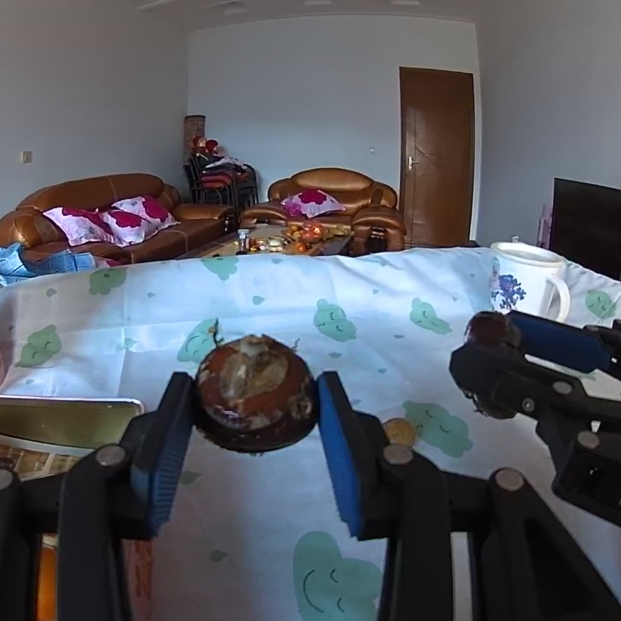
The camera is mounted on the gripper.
In reality, the dark brown round fruit at pixel (256, 389) is 3.5 cm wide.
